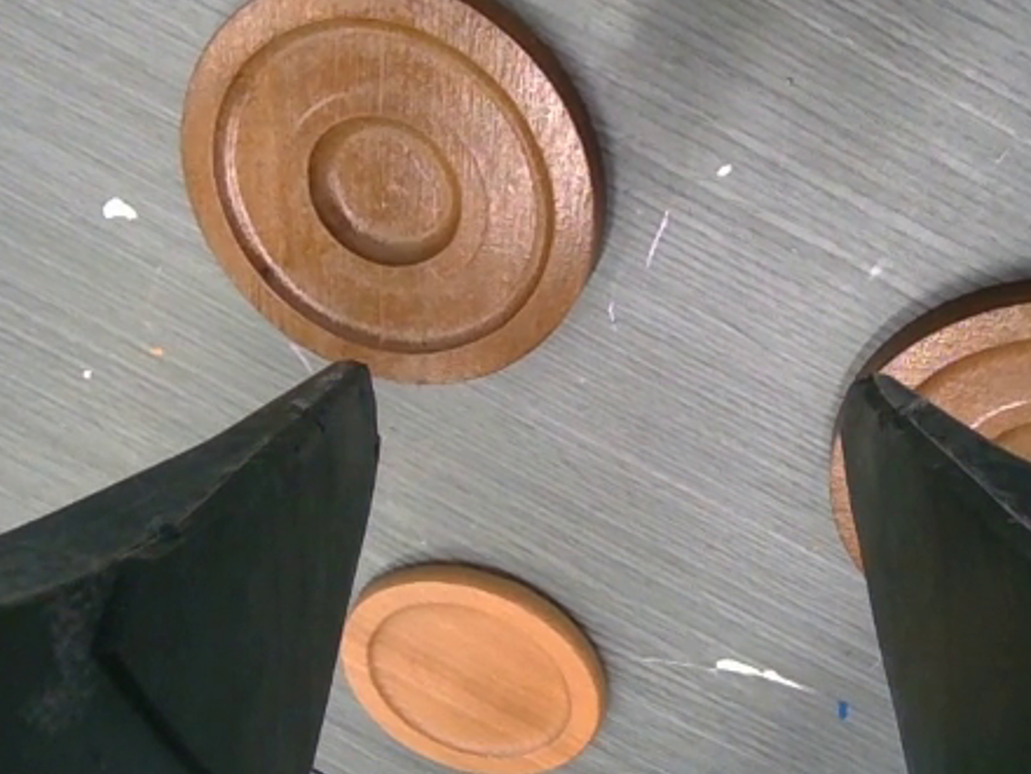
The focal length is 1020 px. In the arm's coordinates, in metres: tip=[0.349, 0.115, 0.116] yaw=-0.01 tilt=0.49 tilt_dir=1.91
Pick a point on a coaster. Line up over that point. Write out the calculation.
Coaster: at (387, 130)
Going straight down, the gripper lands at: (693, 169)
Offset right in the image ~ -0.074 m
Offset up in the image ~ 0.007 m
Image right, in the arm's axes = (cos(yaw), sin(yaw)) = (cos(-0.01), sin(-0.01)) = (1.000, -0.010)
Image up, in the arm's axes = (-sin(yaw), cos(yaw)) = (0.010, 1.000)
Move = offset right * image right + offset up * image up = -0.074 * (1.000, -0.010) + 0.007 * (0.010, 1.000) = (-0.074, 0.008) m
Target = tip + move = (0.349, 0.115) + (-0.074, 0.008) = (0.275, 0.123) m
Length of the move = sqrt((-0.074)**2 + 0.008**2) = 0.074 m
Lined up to begin with (within 0.02 m)? 0.074 >= 0.02, so no
